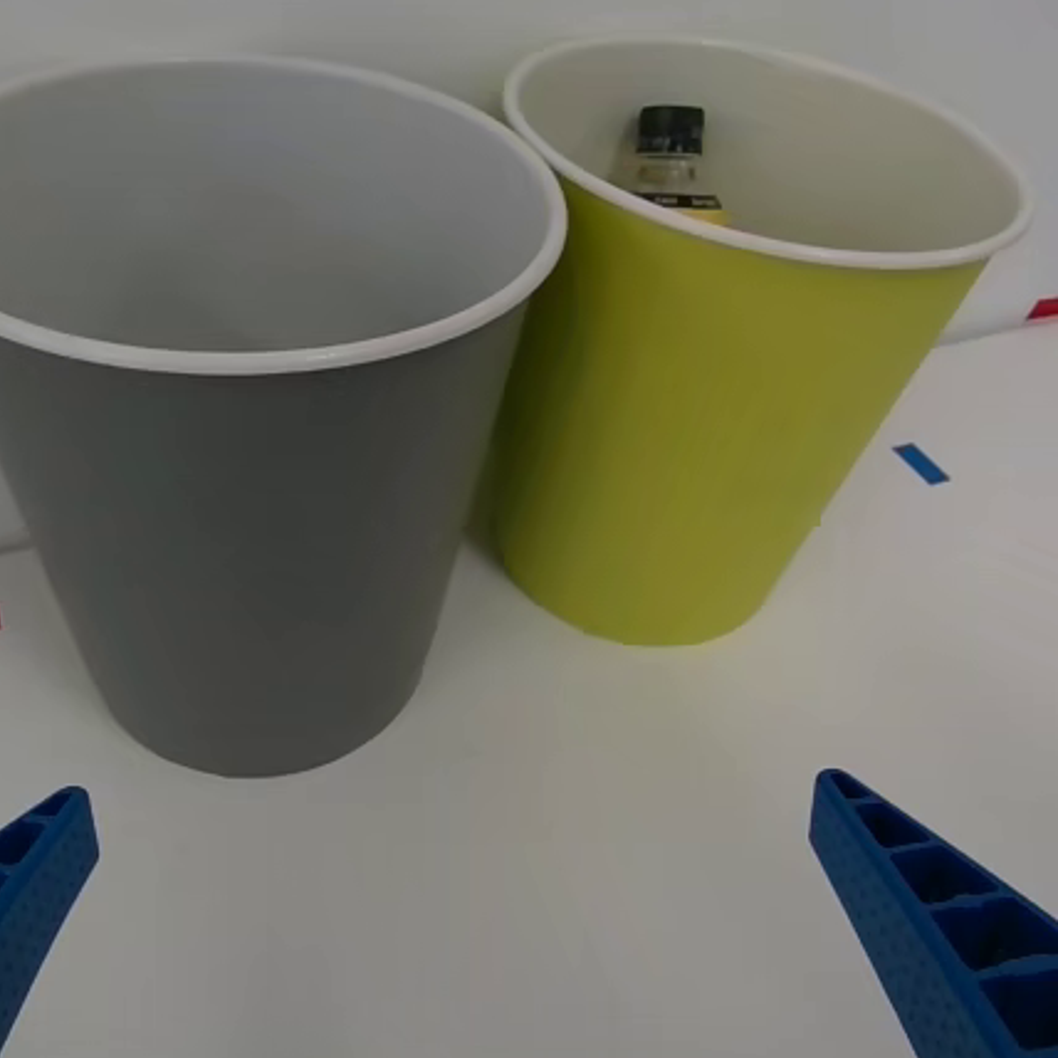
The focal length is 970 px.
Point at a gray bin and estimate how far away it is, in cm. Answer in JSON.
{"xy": [248, 396], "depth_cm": 24.1}
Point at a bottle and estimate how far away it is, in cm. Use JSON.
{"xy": [663, 156], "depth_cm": 45.0}
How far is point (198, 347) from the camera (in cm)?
43.6
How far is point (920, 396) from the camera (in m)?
0.677
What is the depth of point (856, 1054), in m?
0.351
